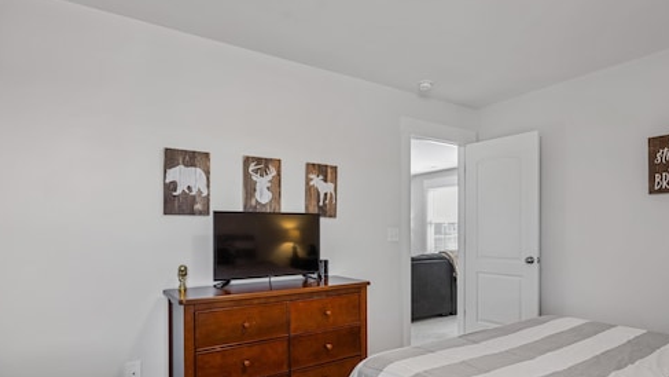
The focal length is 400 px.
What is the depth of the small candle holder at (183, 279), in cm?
232.2
